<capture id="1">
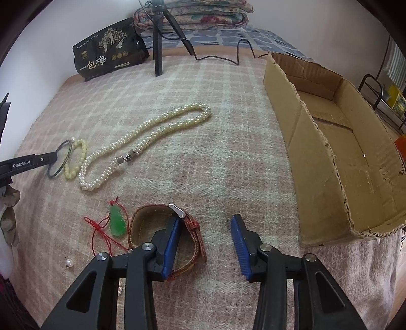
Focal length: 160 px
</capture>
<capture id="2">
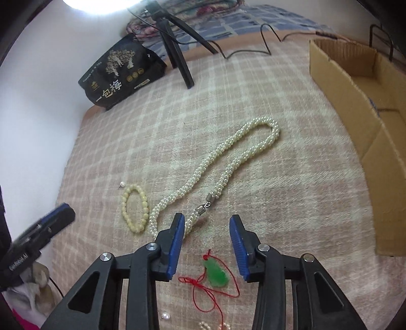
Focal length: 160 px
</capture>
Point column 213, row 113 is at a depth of 19.7 centimetres.
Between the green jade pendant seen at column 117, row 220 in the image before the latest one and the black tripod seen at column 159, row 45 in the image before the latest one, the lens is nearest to the green jade pendant.
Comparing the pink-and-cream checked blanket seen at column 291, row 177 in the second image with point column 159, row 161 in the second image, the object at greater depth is point column 159, row 161 in the second image.
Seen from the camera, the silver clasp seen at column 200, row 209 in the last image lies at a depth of 14.2 centimetres.
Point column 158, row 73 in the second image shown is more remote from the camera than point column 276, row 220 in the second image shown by 19.1 centimetres.
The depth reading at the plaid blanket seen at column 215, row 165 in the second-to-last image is 14.7 centimetres.
